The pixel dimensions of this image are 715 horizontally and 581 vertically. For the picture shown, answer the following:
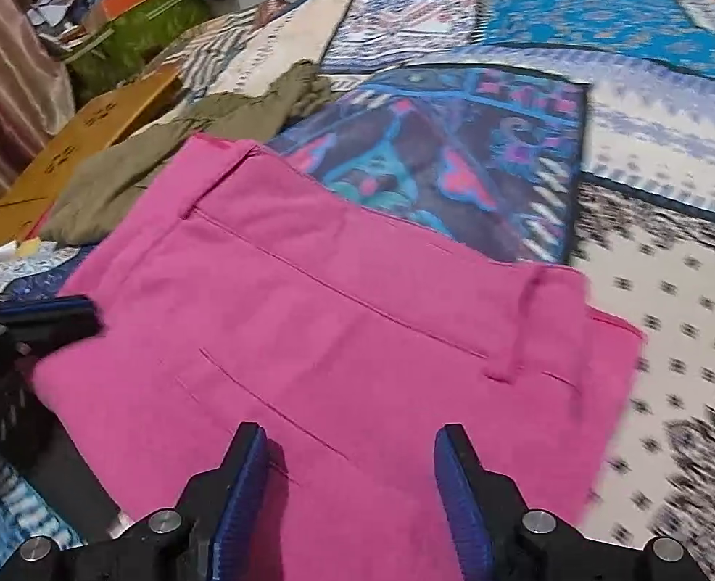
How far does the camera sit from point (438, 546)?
9.6cm

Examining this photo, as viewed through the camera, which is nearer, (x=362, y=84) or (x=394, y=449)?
(x=394, y=449)

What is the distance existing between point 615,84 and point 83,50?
5.710ft

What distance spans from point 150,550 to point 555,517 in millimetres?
75

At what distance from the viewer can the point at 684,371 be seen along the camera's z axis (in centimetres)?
14.9

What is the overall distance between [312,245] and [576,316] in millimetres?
109

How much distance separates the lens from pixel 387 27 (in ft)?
1.474

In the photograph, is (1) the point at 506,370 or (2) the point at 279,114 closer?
(1) the point at 506,370

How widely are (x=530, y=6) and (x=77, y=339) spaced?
481mm

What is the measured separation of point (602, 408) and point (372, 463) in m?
0.076

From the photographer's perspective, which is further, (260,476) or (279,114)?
(279,114)

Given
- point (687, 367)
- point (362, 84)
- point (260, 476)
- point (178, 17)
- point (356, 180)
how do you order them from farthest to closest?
point (178, 17), point (362, 84), point (356, 180), point (687, 367), point (260, 476)

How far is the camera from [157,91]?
0.717 m

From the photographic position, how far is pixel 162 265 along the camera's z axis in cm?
19.6

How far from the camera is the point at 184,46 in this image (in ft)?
3.109

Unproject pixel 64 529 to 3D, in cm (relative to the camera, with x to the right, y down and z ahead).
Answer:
(-10.1, 8.0, 11.3)

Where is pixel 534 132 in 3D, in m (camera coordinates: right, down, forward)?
(0.095, -0.087, 0.219)

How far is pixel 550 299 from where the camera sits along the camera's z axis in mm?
146

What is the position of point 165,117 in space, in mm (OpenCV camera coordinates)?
(-288, -269, 604)

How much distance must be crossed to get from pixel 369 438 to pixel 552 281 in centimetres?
8.6

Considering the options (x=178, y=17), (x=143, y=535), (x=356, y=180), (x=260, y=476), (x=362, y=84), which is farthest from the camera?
(x=178, y=17)

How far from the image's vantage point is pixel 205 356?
15.3 cm

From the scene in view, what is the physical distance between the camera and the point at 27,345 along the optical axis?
0.489 ft
